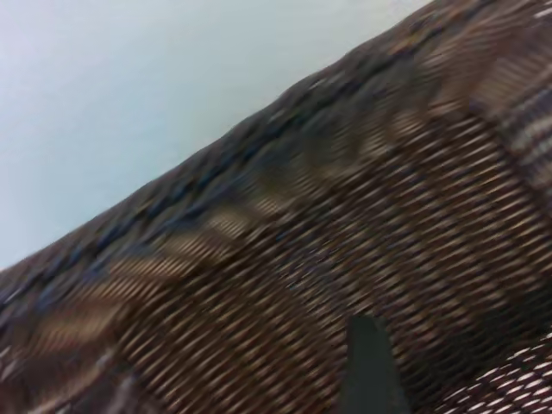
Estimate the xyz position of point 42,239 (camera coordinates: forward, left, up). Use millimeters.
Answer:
(243, 129, -24)

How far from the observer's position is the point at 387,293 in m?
0.254

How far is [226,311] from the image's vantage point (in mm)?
250

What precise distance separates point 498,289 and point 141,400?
0.211m

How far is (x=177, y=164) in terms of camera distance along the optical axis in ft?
0.801

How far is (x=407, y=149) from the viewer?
0.247 meters

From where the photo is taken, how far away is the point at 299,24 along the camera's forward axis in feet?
0.799

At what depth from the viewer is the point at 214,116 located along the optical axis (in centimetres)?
24.4

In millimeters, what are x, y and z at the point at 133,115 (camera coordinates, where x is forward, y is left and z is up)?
(241, 80, 43)

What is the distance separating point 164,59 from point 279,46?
6.3 cm

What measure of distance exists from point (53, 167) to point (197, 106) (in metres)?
0.083

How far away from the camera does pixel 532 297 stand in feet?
0.846

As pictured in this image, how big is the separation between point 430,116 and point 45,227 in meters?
0.219

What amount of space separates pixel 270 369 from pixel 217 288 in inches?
2.19

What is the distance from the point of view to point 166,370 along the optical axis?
251 millimetres

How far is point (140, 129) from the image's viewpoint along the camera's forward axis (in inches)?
9.54

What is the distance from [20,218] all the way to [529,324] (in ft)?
0.953

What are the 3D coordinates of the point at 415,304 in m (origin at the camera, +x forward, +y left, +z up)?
(0.255, -0.076, -0.062)
